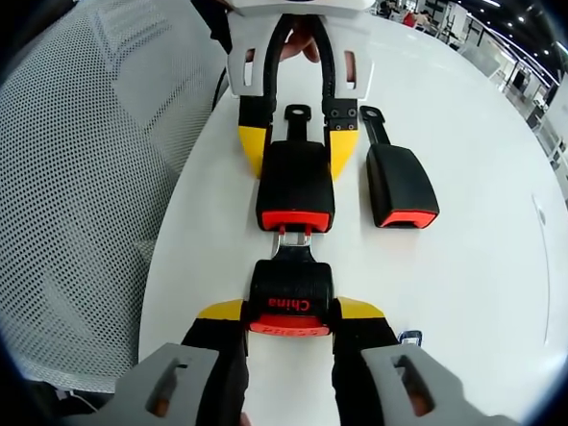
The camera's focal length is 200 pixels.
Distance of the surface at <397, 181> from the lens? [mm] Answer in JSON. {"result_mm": 137}
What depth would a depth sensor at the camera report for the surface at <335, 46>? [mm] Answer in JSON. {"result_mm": 97}
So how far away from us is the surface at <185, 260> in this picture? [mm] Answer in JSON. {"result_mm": 138}
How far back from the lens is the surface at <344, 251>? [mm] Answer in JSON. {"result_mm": 142}
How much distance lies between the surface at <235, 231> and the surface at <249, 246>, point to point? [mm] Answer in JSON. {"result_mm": 16}
